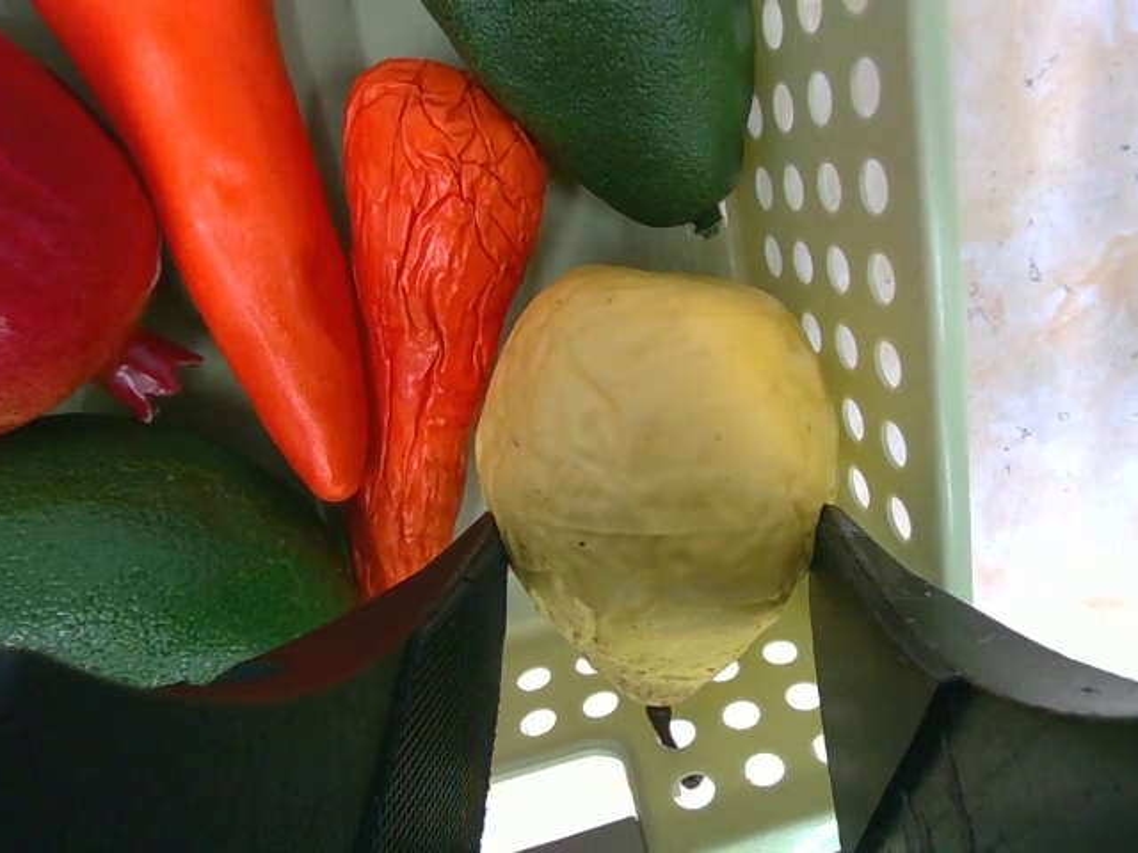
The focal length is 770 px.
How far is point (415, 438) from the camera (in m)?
0.154
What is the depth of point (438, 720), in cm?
9.1
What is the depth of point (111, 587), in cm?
13.1
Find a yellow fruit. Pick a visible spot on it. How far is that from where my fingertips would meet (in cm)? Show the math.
Where the fingertips would meet: at (666, 526), depth ≈ 14.9 cm
Yellow fruit: at (657, 434), depth ≈ 11.3 cm
Forward = object depth − fingertip depth = 11.3 − 14.9 = -3.6 cm
Right of the fingertips ≈ -0.1 cm
Down from the fingertips ≈ -1.8 cm
Distance = √(forward² + right² + down²) = √((-3.6)² + (-0.1)² + (-1.8)²) = 4.0 cm
